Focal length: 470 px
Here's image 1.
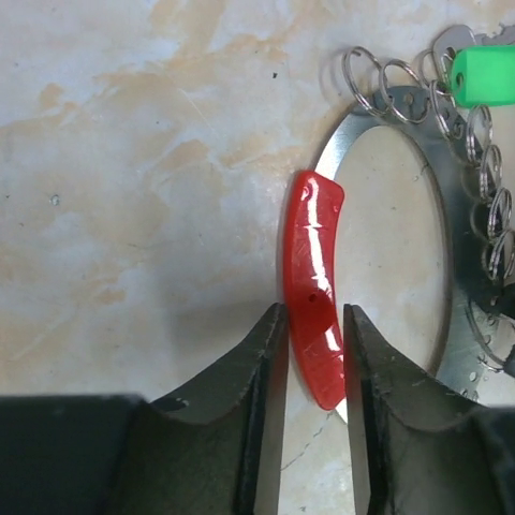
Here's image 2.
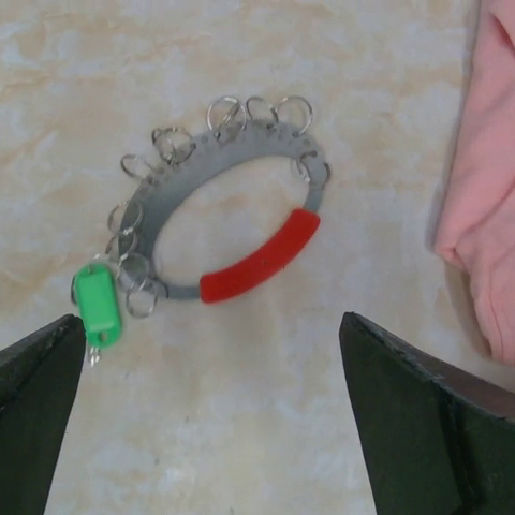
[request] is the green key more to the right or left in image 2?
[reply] Left
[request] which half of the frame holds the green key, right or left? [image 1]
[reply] Right
